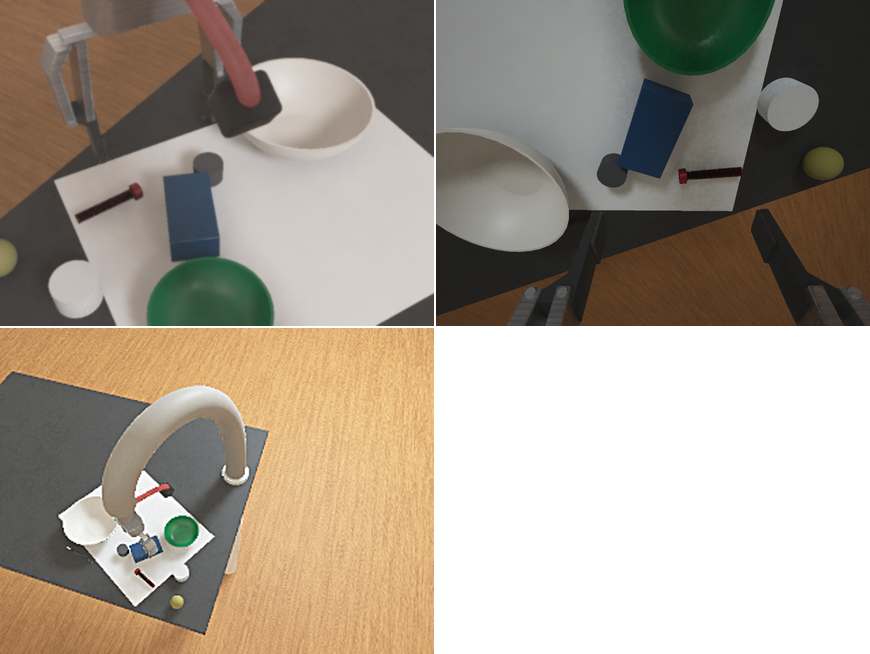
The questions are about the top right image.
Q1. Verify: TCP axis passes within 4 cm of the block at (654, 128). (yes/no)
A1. yes

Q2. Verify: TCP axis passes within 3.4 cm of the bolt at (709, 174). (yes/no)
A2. no

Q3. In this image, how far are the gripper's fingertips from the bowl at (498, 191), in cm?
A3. approximately 26.8 cm

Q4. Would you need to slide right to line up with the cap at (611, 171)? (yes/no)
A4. no

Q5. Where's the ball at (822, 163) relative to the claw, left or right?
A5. right

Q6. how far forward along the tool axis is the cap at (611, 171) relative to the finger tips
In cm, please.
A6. approximately 10.0 cm

